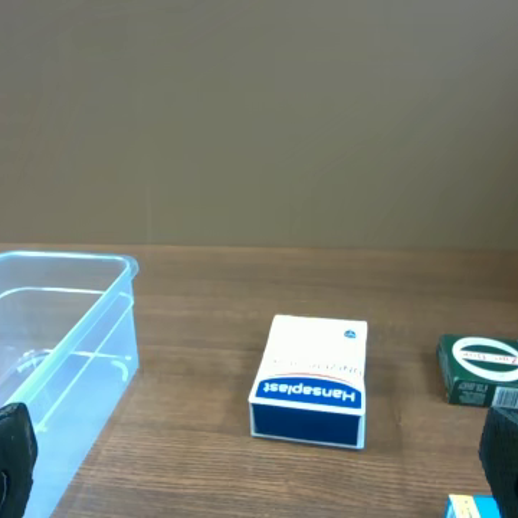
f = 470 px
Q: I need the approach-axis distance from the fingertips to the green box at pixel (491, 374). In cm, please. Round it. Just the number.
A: 21
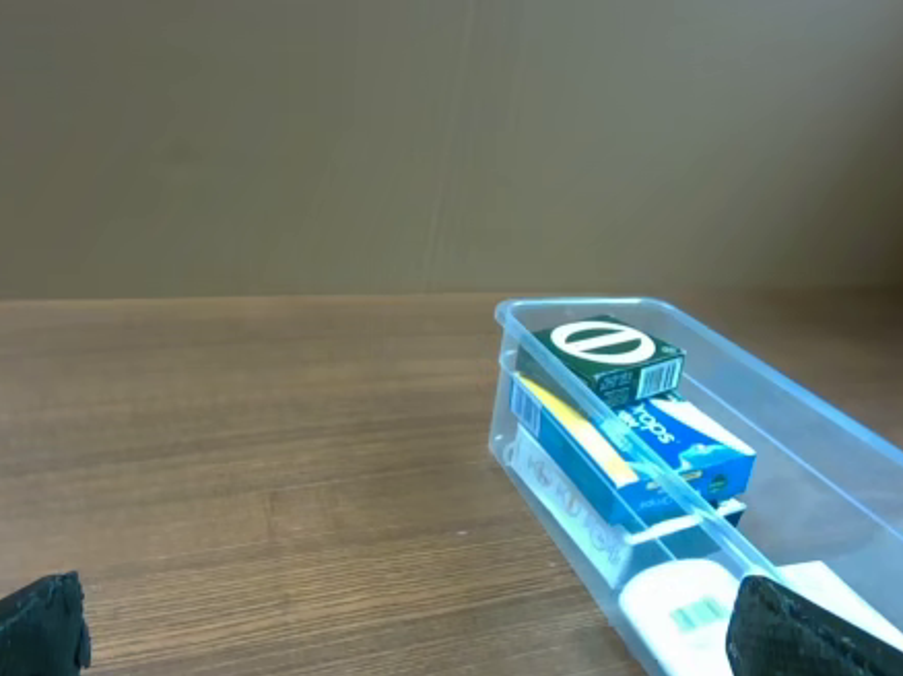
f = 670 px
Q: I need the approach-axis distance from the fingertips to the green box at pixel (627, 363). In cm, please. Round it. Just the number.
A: 25
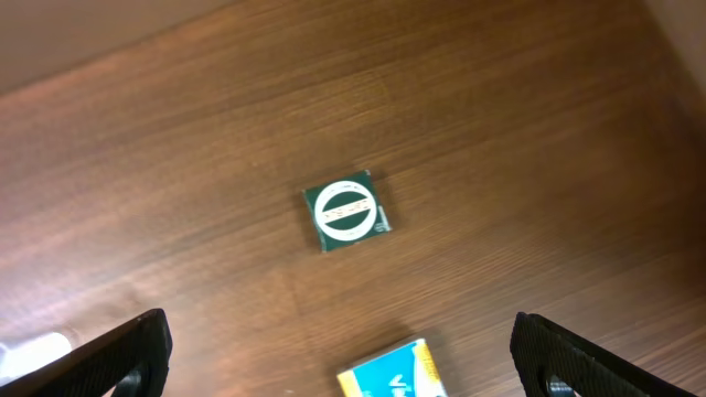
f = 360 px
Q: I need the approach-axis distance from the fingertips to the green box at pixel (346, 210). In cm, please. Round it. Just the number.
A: 23
